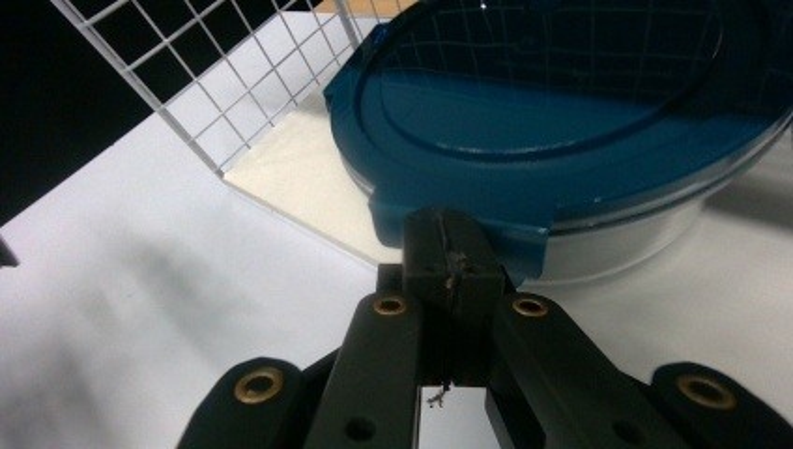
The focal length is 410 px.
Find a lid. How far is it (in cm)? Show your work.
Location: (548, 116)
Opposite edges: (335, 136), (775, 136)
Span in the image = 775 - 335 = 440 px
True span ≈ 12.4 cm
Depth = focal length · true span / span in the image = 410 · 12.4 / 440 = 11.6 cm
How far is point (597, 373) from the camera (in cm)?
5.6
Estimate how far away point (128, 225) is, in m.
0.307
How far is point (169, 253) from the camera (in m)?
0.269
